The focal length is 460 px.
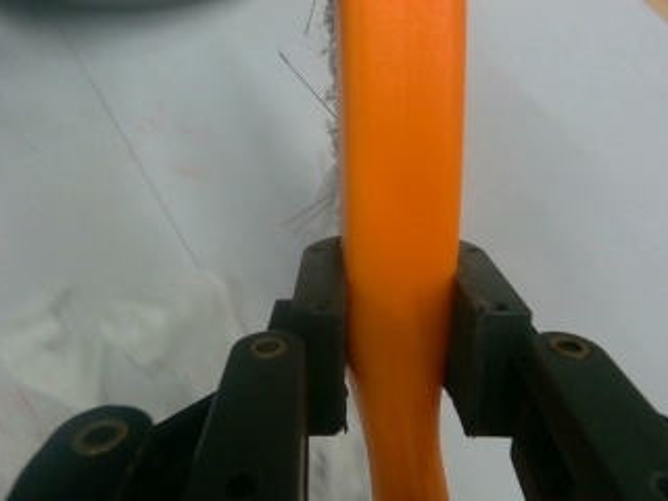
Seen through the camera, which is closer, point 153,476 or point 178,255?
point 153,476

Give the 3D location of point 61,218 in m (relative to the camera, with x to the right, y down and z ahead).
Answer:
(-0.134, -0.016, 0.227)

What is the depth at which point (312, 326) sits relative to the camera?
0.251 feet

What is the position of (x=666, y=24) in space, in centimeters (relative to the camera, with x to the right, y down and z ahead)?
(19.6, -13.3, 25.7)

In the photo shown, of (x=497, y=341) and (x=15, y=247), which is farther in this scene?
(x=15, y=247)

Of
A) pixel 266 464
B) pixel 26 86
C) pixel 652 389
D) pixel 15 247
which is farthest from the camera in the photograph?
pixel 26 86

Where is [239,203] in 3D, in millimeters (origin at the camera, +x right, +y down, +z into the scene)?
(-47, -23, 228)

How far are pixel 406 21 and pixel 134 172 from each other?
0.20m

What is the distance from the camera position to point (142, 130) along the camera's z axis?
0.24 metres

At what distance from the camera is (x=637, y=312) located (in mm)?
204

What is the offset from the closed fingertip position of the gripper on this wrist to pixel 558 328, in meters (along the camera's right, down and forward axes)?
(0.090, 0.029, 0.091)

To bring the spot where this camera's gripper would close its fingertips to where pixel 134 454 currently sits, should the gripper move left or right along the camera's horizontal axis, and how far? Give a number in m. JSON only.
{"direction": "left", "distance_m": 0.037}

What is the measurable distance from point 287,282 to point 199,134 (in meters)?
0.09

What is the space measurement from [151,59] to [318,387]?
242 mm

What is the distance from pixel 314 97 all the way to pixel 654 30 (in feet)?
0.67

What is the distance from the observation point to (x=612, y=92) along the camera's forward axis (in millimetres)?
243

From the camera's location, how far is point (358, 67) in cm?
7.8

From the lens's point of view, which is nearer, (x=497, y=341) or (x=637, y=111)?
(x=497, y=341)

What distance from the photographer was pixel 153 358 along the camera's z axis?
20.0 centimetres

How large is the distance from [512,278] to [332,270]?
14.5 cm

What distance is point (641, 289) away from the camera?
0.682 ft

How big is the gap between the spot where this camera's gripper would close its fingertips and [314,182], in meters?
0.13

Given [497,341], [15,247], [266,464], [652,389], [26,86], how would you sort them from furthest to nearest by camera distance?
[26,86] > [15,247] > [652,389] > [497,341] > [266,464]

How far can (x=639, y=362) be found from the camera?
0.20 metres

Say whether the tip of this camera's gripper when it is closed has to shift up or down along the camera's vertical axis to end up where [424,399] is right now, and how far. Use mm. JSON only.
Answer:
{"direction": "down", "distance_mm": 24}

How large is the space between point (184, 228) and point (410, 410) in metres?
0.17

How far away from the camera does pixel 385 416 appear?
0.09 m
